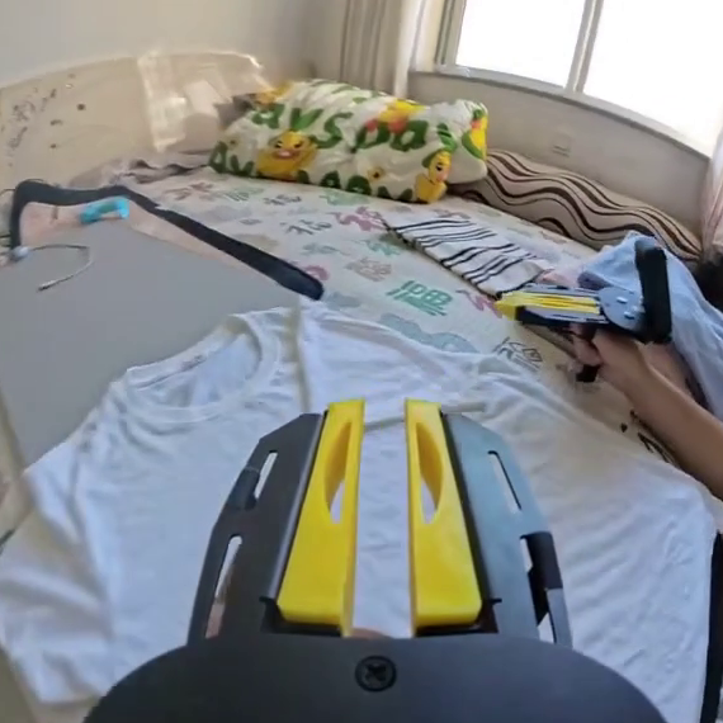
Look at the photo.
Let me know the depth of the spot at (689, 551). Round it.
Approx. 10 in.
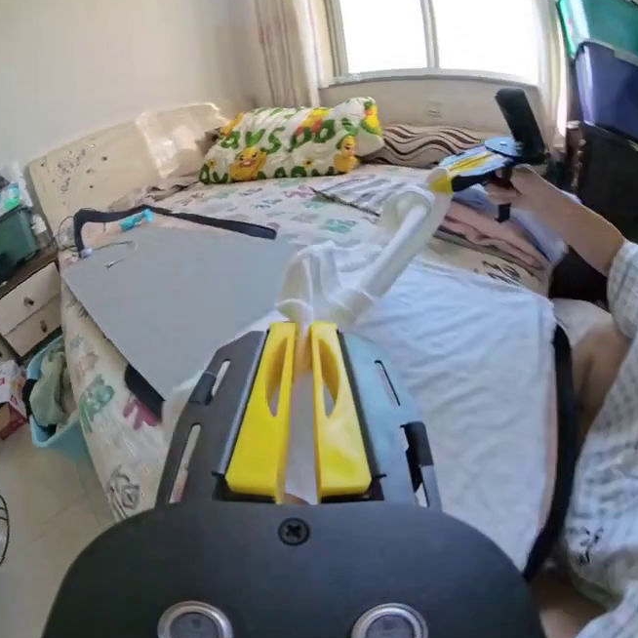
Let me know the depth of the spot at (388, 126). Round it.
Approx. 62 in.
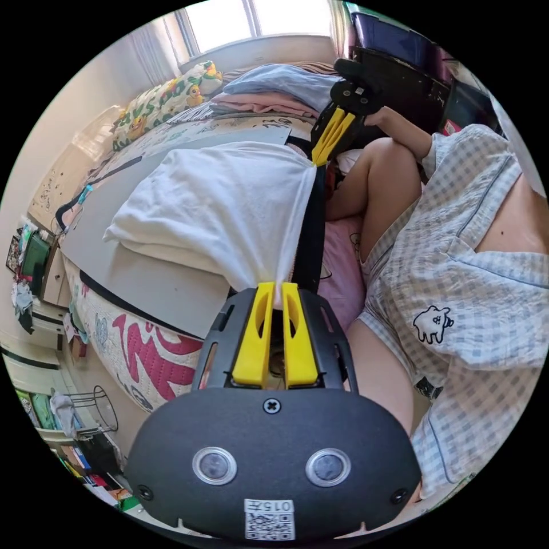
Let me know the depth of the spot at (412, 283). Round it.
Approx. 9 in.
